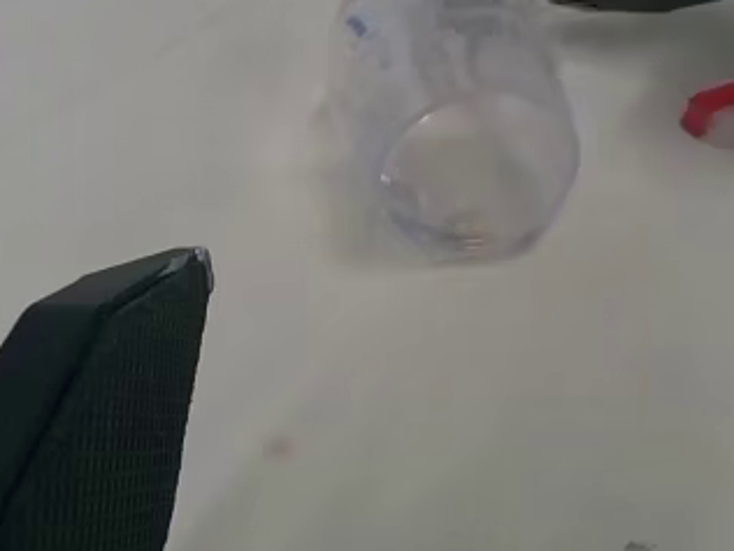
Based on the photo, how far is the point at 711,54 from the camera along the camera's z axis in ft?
1.07

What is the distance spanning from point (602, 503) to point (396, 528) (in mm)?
46

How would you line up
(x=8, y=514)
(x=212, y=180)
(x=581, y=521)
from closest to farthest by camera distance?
(x=8, y=514) < (x=581, y=521) < (x=212, y=180)

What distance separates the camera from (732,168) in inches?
11.25

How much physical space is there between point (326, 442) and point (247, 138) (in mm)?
117

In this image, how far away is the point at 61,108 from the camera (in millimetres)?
307

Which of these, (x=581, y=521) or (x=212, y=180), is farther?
(x=212, y=180)

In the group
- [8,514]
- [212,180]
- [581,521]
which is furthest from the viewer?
[212,180]

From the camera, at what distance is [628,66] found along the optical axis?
32.4 cm

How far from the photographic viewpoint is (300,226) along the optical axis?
0.27 m

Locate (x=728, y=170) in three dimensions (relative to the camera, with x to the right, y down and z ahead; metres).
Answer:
(0.116, -0.033, 0.285)

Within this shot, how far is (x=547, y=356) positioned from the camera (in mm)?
236

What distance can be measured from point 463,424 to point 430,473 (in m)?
0.02

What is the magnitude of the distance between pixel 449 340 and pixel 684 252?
0.08 metres

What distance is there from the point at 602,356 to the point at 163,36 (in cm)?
20.2

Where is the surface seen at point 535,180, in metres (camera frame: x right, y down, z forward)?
(0.048, -0.027, 0.255)

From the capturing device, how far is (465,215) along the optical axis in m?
0.26

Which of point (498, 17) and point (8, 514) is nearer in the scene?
point (8, 514)

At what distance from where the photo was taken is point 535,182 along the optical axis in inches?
10.07

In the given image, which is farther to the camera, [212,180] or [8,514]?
[212,180]

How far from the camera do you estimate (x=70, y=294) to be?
85 millimetres

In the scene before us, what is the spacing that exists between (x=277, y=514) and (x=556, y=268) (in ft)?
0.34

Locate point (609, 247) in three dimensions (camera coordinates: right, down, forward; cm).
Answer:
(7.1, -0.8, 26.3)
